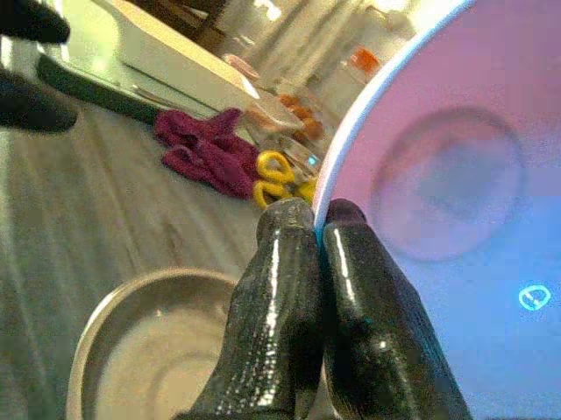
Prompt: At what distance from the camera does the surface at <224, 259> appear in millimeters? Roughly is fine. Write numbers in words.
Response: Three hundred eight millimetres.

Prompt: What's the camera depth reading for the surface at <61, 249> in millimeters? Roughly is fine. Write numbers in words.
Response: Two hundred seventeen millimetres.

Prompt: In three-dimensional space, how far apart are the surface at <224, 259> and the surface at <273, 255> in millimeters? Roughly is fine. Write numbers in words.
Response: Two hundred forty-seven millimetres.

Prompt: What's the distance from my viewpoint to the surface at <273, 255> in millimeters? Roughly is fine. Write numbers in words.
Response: Sixty-eight millimetres.

